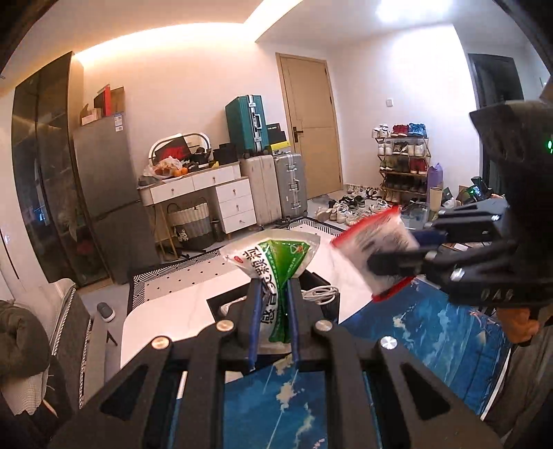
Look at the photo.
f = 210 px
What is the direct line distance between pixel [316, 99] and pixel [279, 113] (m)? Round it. 0.67 meters
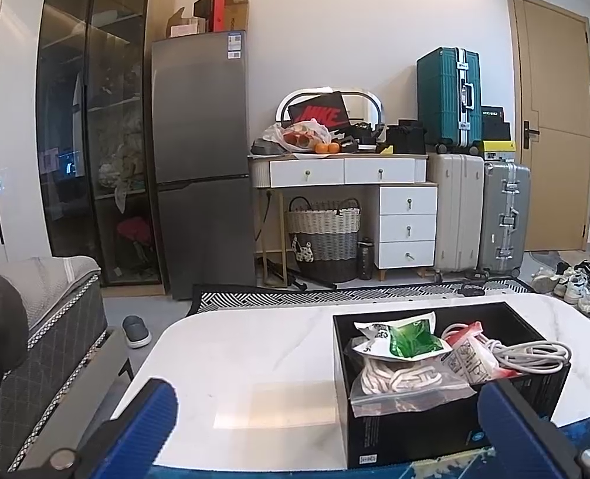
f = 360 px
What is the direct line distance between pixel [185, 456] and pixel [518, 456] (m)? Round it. 0.24 meters
